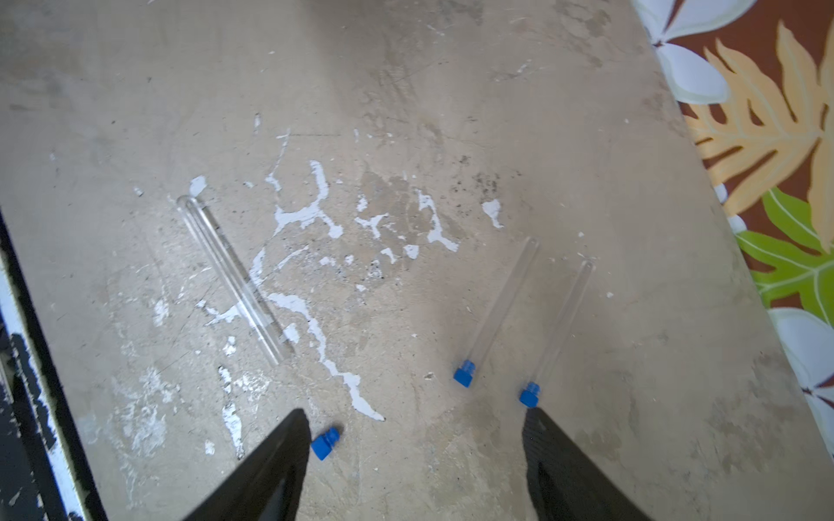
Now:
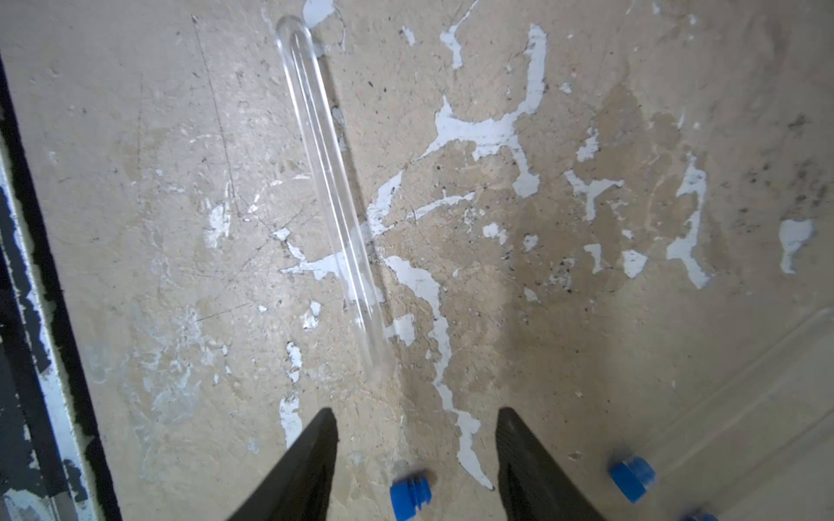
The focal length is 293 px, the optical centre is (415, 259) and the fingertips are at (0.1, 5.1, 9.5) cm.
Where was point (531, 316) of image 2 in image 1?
[366, 299]
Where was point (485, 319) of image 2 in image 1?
[339, 310]
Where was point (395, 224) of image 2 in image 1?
[267, 276]
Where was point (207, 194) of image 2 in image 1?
[152, 296]
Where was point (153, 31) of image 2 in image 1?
[109, 224]
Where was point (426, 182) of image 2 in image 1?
[279, 248]
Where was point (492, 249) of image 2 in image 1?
[329, 270]
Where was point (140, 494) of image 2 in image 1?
out of view
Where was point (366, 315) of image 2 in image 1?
[264, 333]
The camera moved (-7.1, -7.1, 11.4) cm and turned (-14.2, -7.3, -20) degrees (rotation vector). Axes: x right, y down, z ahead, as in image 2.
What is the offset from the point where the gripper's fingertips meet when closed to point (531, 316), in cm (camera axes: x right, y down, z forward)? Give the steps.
Same point in image 1: (366, 299)
Lens distortion: small
Without the rotation = (366, 299) rotated by (14.2, 7.3, 20) degrees = (405, 215)
Shift in x = 405 − 531 = -126 px
Pixels from centre = 405 − 415 = -10 px
Depth = (focal length × move right − pixels from centre × move ahead) / shift = (293 × (-7.1) − (-10) × 11.4) / (-126) = (-2080.3 − (-114)) / (-126) = -1966.3 / (-126) = 15.6 cm
Right of the camera ≈ 6.2 cm
Down from the camera ≈ 2.8 cm
Offset = (right, down, depth) − fingertips = (6.2, 2.8, 15.6) − (0.1, 5.1, 9.5) = (6.1, -2.3, 6.1) cm
Between the fingers? no
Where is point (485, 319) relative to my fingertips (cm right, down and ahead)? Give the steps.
Same point in image 1: (339, 310)
Lens distortion: small
Without the rotation = (339, 310) rotated by (14.2, 7.3, 20) degrees = (377, 216)
Shift in x = 377 − 485 = -108 px
Pixels from centre = 377 − 415 = -38 px
Depth = (focal length × move right − pixels from centre × move ahead) / shift = (293 × (-7.1) − (-38) × 11.4) / (-108) = (-2080.3 − (-433.2)) / (-108) = -1647.1 / (-108) = 15.3 cm
Right of the camera ≈ 3.7 cm
Down from the camera ≈ 2.9 cm
Offset = (right, down, depth) − fingertips = (3.7, 2.9, 15.3) − (0.1, 5.1, 9.5) = (3.6, -2.2, 5.8) cm
Between the fingers? no
